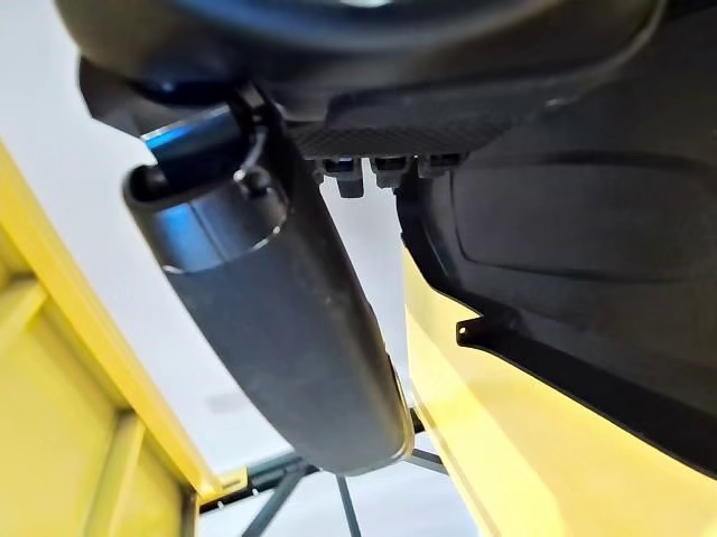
Q1. Which is closer to where the photo was taken from, the surface at (677,519) or the surface at (382,465)?
A1. the surface at (382,465)

Q2. Which is closer to where the photo was taken from, the surface at (660,518) or the surface at (586,448)?
A2. the surface at (660,518)

Q3. Which is closer to where the photo was taken from, the surface at (509,219) or the surface at (365,414)?
A3. the surface at (365,414)

Q4. I'd like the distance from the camera to the surface at (333,462).
A4. ~88 mm

